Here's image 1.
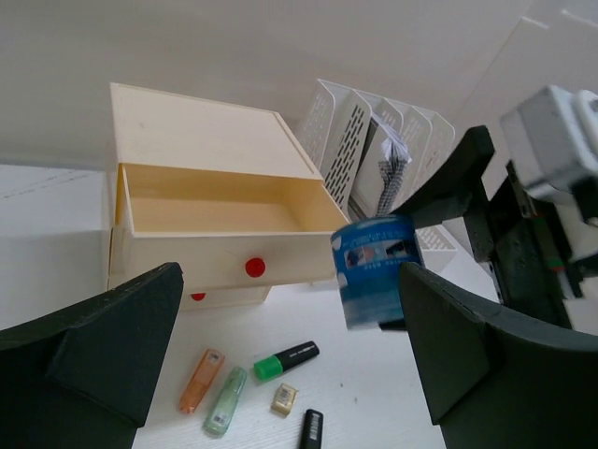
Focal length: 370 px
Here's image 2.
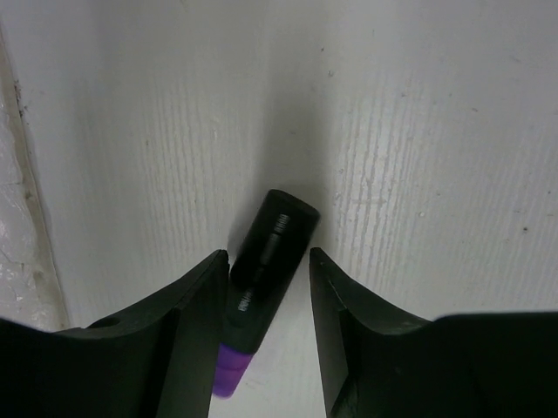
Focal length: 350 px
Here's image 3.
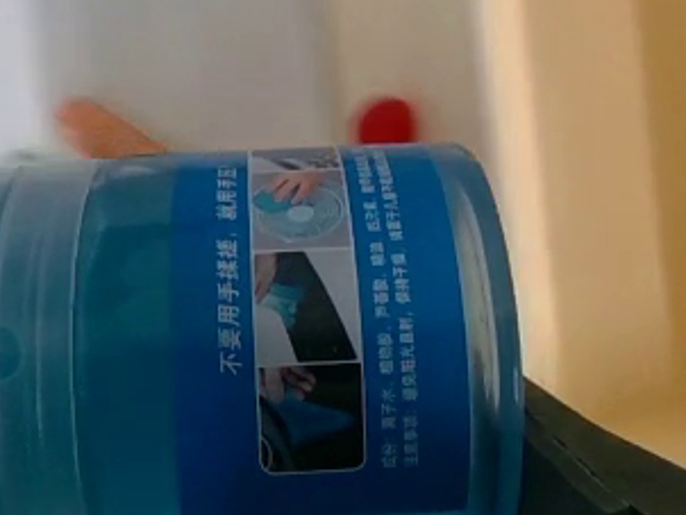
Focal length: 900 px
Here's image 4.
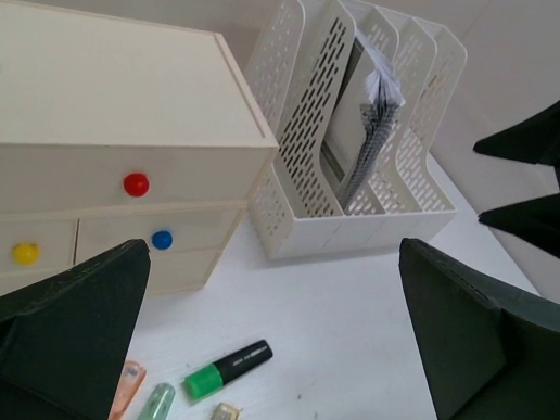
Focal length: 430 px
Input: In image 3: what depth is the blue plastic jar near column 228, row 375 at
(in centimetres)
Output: 10.3 centimetres
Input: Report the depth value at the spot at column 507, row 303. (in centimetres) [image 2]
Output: 16.1 centimetres
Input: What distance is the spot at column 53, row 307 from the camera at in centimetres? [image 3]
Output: 10.3 centimetres
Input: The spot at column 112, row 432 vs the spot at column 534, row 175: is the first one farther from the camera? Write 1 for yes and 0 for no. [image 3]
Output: 0
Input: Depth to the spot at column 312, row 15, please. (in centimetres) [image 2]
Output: 12.0 centimetres
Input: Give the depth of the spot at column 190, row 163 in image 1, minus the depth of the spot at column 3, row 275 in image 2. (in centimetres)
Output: 20.7 centimetres
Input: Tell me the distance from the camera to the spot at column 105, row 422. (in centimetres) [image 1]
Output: 9.4 centimetres
